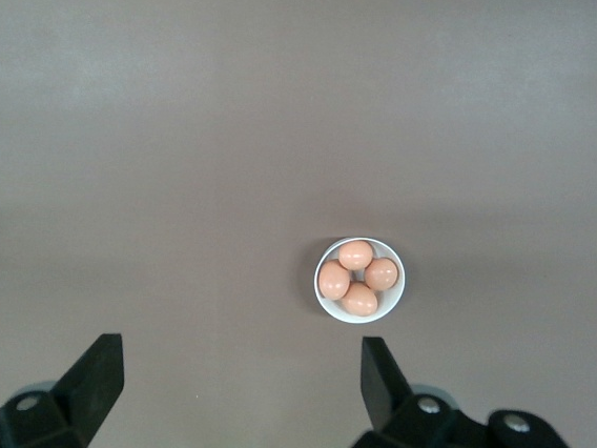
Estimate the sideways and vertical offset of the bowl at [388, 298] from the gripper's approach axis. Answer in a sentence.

The alignment correction needed for the bowl at [388, 298] in the gripper's frame is 6.7 inches to the right and 4.7 inches down.

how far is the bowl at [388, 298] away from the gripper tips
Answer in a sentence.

The gap is 16.7 inches.

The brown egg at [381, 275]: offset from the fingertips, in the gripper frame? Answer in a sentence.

It's 6.1 inches to the right, 3.3 inches down and 14.1 inches forward.

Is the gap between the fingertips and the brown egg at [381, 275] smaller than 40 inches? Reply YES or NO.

YES.

